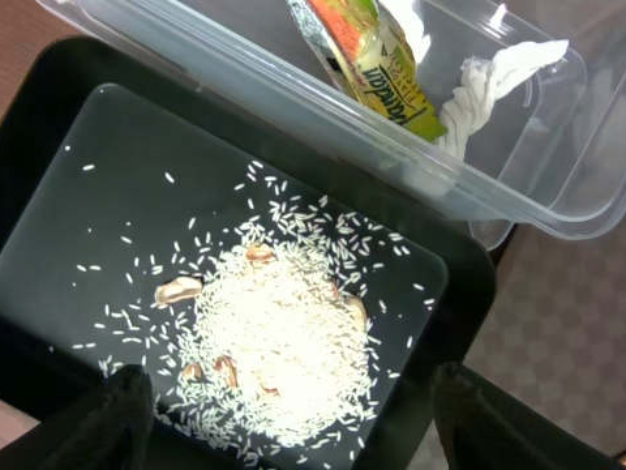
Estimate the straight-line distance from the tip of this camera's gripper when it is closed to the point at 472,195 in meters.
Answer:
0.116

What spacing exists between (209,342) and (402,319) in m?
0.117

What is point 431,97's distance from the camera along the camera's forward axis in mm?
267

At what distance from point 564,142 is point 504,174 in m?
0.040

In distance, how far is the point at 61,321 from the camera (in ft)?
0.805

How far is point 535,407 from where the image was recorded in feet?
0.867

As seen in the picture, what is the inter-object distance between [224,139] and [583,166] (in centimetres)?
18.7

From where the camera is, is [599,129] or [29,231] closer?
[599,129]

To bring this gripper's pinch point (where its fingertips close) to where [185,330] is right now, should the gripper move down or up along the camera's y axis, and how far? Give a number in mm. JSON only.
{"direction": "down", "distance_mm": 23}

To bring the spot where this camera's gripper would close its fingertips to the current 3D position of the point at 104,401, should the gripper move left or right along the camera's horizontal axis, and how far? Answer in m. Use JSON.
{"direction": "left", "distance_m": 0.030}

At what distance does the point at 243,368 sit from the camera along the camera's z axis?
0.250 metres

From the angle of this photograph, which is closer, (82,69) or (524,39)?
(82,69)

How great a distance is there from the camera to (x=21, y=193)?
241 mm

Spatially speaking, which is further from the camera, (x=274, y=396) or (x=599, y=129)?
(x=274, y=396)

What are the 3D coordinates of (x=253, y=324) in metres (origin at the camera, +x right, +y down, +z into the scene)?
(-0.036, 0.053, 0.251)

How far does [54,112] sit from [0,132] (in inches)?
1.31

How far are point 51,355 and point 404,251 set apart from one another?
22.3cm

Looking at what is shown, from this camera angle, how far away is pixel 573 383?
266 mm

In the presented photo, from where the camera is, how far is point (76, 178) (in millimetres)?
249

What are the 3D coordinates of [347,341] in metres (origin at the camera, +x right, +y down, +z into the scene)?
(0.020, 0.064, 0.256)

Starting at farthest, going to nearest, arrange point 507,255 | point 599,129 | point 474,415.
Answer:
point 507,255, point 599,129, point 474,415

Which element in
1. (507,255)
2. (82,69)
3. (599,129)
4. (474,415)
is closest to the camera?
(474,415)

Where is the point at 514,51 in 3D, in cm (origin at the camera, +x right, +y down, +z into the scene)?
(11.5, -10.5, 24.8)

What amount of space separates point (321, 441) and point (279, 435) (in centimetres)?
2.5

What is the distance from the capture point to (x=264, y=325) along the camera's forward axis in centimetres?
25.2

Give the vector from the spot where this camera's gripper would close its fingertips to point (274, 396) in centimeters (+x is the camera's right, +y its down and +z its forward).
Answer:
(-1.7, 6.2, 15.6)

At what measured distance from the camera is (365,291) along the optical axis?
10.18 inches
